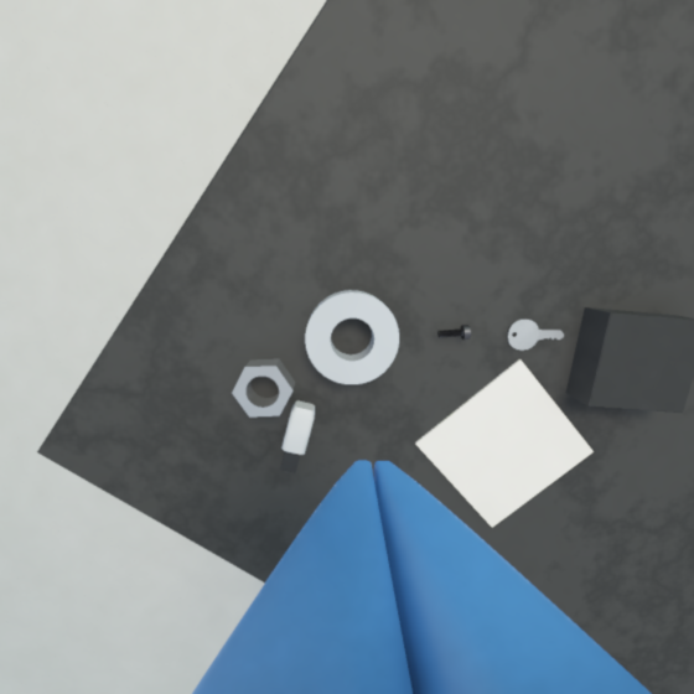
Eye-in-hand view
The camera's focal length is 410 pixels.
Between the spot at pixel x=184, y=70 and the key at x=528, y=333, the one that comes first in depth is the key at x=528, y=333.
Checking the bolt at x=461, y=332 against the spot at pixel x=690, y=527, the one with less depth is the bolt at x=461, y=332.
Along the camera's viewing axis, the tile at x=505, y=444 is 33.4 cm out.
